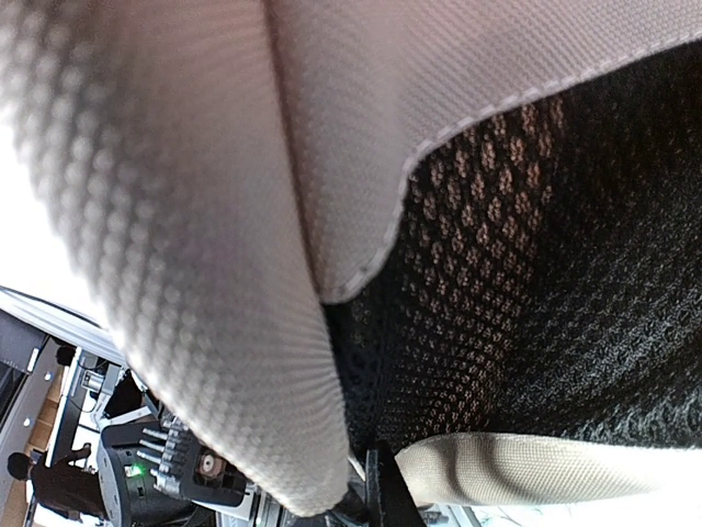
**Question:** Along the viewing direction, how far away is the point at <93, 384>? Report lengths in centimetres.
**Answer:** ~66.5 cm

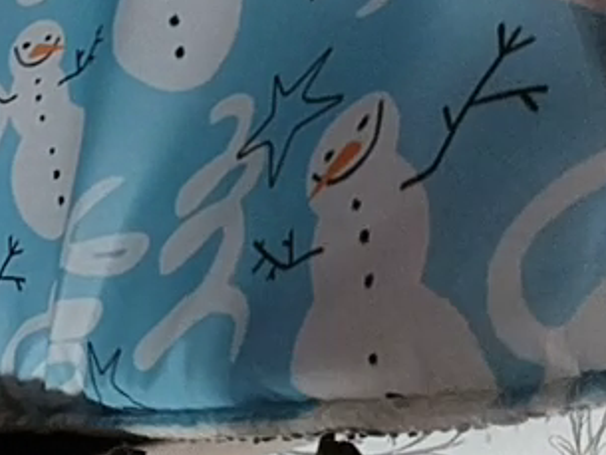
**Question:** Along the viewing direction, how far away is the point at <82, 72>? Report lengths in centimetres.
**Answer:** ~16.4 cm

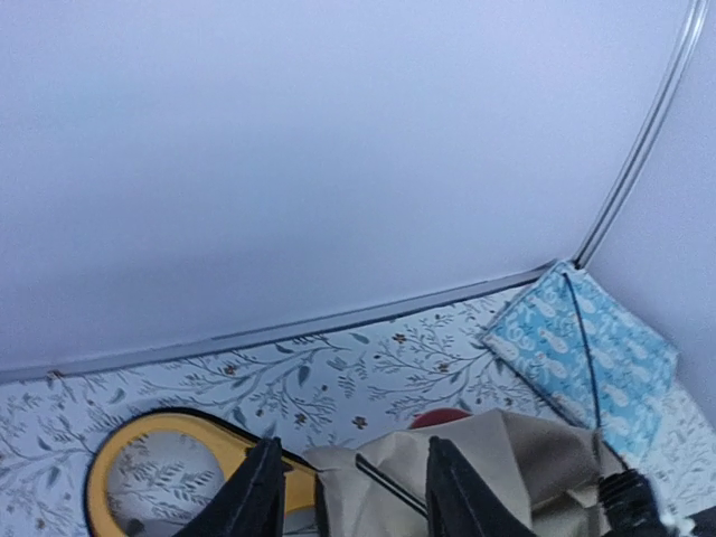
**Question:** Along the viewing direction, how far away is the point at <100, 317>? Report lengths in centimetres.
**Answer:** ~39.7 cm

